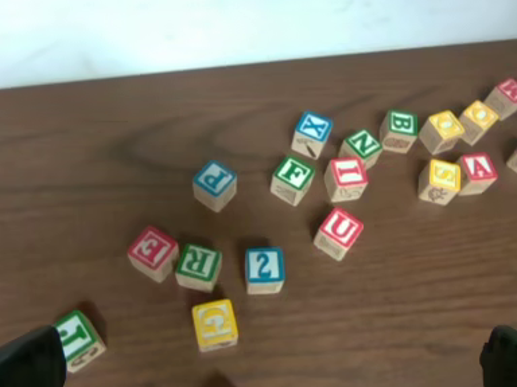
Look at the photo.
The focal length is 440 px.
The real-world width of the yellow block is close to 31 mm.
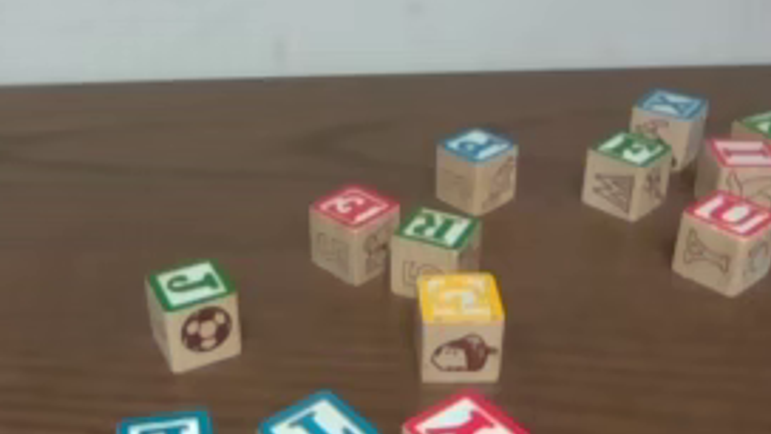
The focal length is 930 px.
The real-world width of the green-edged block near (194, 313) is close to 34 mm.
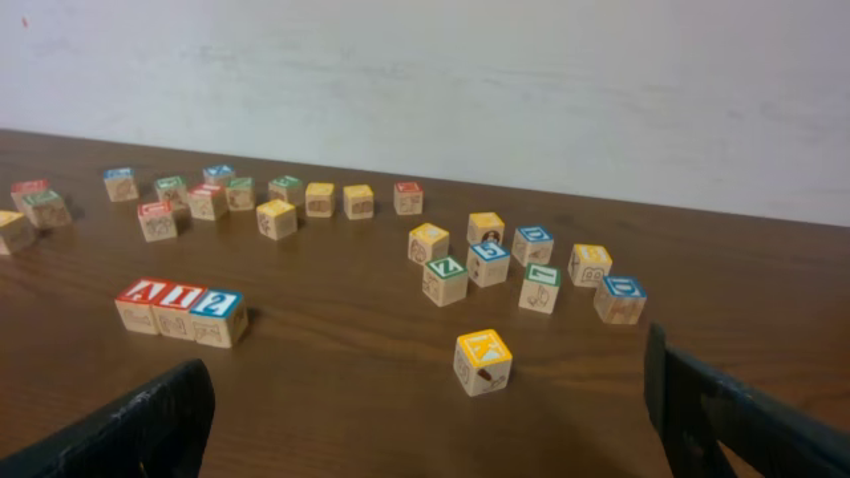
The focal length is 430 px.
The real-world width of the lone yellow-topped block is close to 42 mm.
